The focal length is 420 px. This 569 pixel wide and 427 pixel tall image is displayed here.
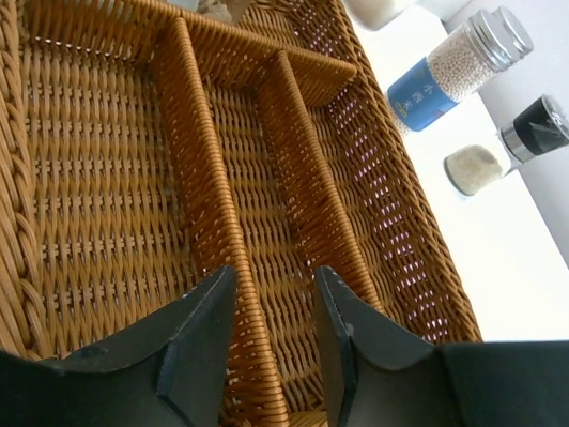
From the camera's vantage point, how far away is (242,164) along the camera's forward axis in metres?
0.317

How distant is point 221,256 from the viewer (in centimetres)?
22.2

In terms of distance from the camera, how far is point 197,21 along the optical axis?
277 mm

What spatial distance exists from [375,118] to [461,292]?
162 mm

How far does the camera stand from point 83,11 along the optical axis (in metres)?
0.247

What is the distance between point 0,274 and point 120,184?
0.361ft

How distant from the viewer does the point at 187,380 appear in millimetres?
86

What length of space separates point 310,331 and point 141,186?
14.6cm

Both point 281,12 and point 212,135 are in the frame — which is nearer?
point 212,135

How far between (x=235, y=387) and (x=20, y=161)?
15.0 cm

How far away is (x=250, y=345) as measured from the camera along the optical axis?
0.205 m

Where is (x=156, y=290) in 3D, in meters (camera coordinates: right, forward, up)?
(-0.073, 0.236, -0.044)

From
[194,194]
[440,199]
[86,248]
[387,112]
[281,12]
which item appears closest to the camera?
[86,248]

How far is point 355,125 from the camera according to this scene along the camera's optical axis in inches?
15.16

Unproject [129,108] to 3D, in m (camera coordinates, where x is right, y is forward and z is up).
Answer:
(-0.103, 0.280, 0.070)

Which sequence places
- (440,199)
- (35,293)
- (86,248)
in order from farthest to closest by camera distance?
(440,199) → (86,248) → (35,293)

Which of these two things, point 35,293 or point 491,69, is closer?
point 35,293

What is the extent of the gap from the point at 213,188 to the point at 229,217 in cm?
2.1

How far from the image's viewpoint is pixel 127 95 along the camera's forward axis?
0.927 feet

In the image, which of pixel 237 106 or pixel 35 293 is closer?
pixel 35 293

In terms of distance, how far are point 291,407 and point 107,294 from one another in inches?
5.00

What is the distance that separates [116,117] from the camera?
270 millimetres

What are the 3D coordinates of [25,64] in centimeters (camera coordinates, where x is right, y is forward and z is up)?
(-15.2, 24.6, 8.7)
